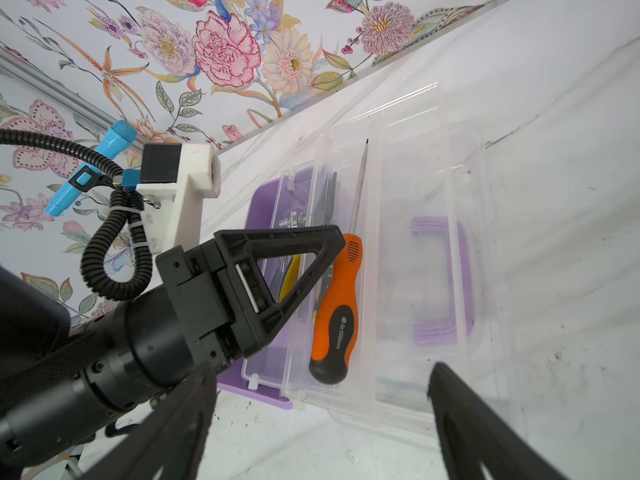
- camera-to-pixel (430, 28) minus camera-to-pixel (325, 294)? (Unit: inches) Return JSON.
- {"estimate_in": 9.5}
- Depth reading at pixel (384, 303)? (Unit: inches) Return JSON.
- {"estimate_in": 12.3}
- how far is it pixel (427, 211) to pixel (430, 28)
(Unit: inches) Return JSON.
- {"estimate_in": 13.0}
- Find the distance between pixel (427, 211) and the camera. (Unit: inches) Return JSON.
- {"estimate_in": 12.6}
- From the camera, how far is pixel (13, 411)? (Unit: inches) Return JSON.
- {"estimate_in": 5.2}
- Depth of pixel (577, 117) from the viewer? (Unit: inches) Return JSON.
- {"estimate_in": 10.2}
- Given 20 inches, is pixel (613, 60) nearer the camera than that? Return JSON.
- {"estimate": true}
